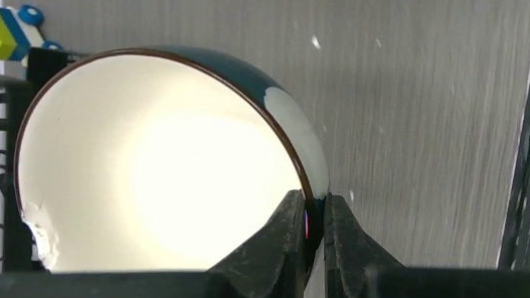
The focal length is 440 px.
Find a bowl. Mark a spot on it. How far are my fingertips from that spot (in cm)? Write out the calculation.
Where the fingertips would meet: at (312, 197), depth ≈ 14.9 cm
Bowl: at (167, 147), depth ≈ 19.1 cm
Forward = object depth − fingertip depth = 19.1 − 14.9 = 4.2 cm
Right of the fingertips ≈ -6.5 cm
Down from the fingertips ≈ -1.7 cm
Distance = √(forward² + right² + down²) = √(4.2² + (-6.5)² + (-1.7)²) = 7.9 cm
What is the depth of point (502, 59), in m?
0.347
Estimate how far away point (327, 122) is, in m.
0.420
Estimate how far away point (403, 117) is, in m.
0.388
